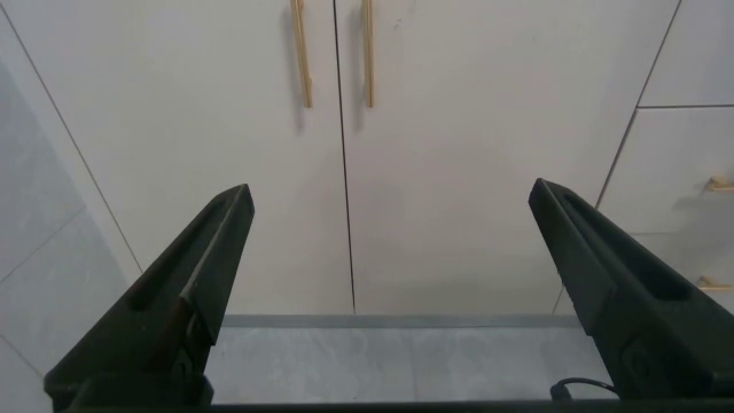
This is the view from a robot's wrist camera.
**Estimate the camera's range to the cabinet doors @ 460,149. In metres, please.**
Looking through the camera, the cabinet doors @ 460,149 is about 0.493 m away.

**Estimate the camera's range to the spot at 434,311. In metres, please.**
Looking through the camera, the spot at 434,311 is about 0.695 m away.

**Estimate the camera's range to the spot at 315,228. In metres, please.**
Looking through the camera, the spot at 315,228 is about 0.577 m away.

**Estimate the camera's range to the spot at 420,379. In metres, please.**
Looking through the camera, the spot at 420,379 is about 0.691 m away.

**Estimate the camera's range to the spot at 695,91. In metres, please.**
Looking through the camera, the spot at 695,91 is about 0.443 m away.

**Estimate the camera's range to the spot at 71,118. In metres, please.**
Looking through the camera, the spot at 71,118 is about 0.472 m away.

